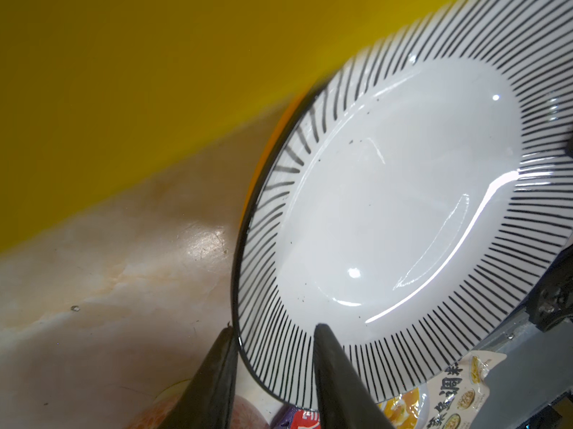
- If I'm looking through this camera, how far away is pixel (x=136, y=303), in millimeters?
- 128 mm
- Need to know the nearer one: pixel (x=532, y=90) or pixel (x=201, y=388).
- Pixel (x=201, y=388)
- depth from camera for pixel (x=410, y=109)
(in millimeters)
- 106 mm
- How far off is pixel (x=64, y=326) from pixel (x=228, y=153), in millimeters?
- 118 mm
